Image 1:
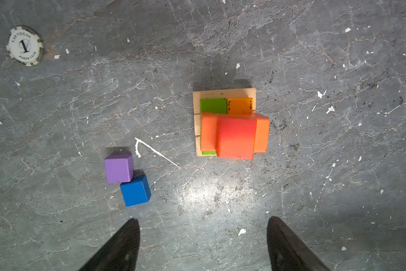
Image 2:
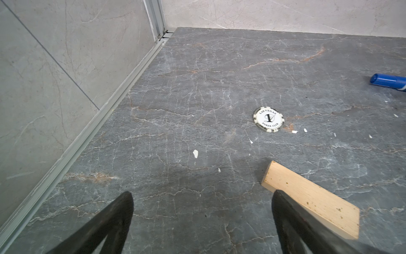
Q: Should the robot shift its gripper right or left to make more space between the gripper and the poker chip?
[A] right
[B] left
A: [B] left
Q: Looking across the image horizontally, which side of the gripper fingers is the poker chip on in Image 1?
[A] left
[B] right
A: [A] left
